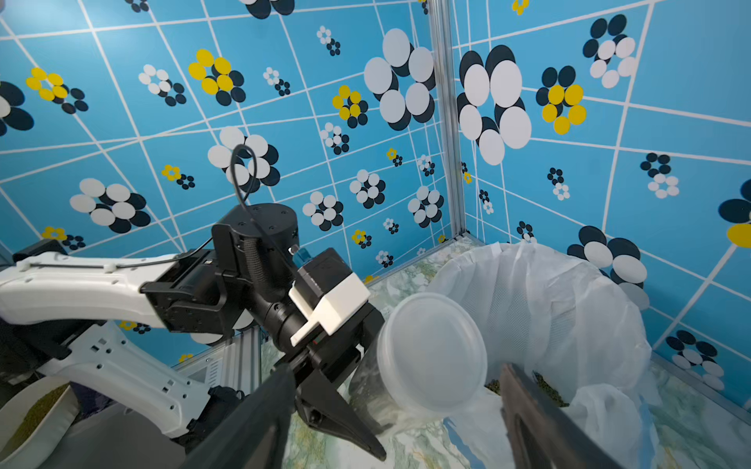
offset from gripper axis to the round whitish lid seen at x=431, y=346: Right 20 mm, down 21 mm.
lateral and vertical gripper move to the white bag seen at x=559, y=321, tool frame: Right 253 mm, down 206 mm.
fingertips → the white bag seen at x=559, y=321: 403 mm.
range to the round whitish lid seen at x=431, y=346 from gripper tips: 43 mm.
